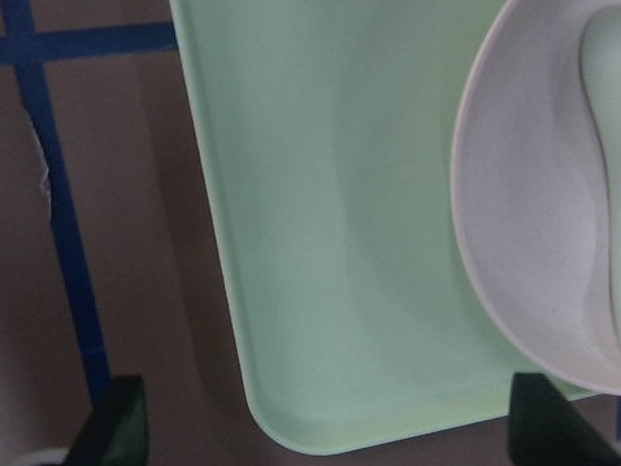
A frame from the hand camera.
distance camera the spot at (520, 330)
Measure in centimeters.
Roughly 25.5 centimeters

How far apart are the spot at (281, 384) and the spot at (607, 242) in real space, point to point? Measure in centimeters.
Roughly 15.7 centimeters

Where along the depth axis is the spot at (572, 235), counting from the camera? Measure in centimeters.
Roughly 27.0 centimeters

